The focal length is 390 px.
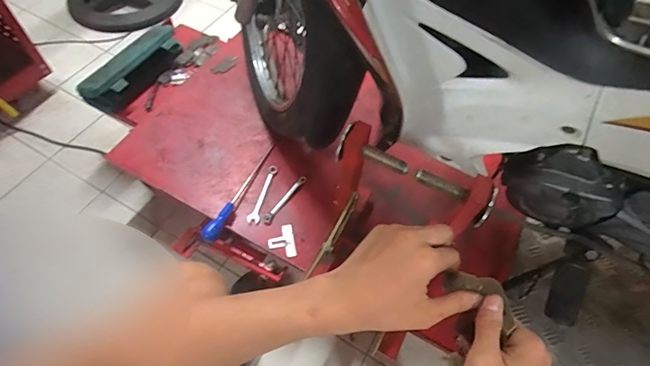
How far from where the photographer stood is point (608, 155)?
48.5 centimetres

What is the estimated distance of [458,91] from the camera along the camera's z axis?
53.9cm

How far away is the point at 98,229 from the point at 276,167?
499mm

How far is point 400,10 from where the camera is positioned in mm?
434

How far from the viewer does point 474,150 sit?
23.75 inches

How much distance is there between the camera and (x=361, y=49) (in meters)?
0.44

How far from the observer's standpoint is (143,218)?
3.263 feet

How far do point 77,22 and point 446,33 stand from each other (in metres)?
1.14

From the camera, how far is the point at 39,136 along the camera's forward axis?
1.03 m

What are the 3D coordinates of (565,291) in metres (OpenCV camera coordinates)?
(0.338, 0.152, 0.552)

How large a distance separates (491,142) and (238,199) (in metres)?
0.51

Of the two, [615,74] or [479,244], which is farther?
[479,244]

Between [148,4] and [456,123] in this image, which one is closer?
[456,123]

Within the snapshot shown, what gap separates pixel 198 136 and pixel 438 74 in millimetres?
586

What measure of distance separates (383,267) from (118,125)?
3.139 ft

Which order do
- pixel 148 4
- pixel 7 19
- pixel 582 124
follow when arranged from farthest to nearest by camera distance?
1. pixel 148 4
2. pixel 7 19
3. pixel 582 124

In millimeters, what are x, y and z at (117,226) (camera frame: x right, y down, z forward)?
(-526, 111, 998)

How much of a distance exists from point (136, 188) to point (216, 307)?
76.6cm

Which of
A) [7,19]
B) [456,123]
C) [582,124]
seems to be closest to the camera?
[582,124]

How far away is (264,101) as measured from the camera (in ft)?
3.00

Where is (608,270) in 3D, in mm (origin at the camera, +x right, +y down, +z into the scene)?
(577, 178, 800)

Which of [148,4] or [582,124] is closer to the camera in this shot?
[582,124]

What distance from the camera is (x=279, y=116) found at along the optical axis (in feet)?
2.67
